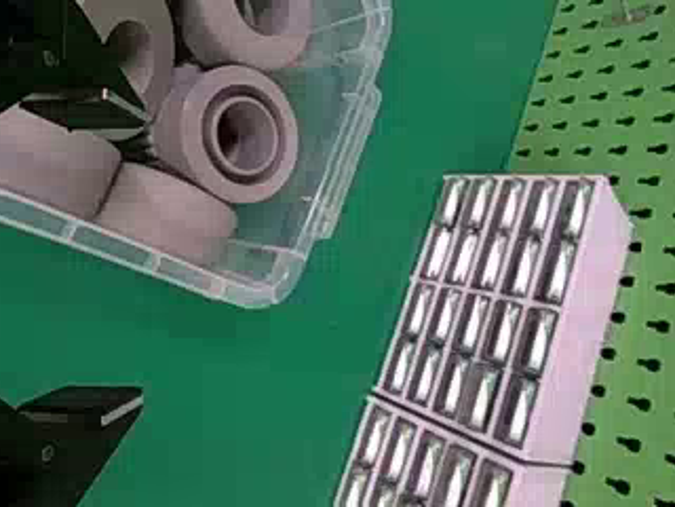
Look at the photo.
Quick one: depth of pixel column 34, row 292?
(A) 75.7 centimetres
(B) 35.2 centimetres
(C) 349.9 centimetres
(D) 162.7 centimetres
B
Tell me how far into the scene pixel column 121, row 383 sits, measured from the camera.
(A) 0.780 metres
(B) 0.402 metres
B
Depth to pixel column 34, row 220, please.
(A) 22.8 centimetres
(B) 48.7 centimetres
A
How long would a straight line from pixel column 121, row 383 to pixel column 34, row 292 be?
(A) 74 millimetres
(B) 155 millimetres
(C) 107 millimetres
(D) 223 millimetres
C
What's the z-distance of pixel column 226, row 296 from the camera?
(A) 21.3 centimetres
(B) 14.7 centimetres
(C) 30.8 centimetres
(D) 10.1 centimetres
C
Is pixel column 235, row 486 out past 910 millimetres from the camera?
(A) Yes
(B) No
B
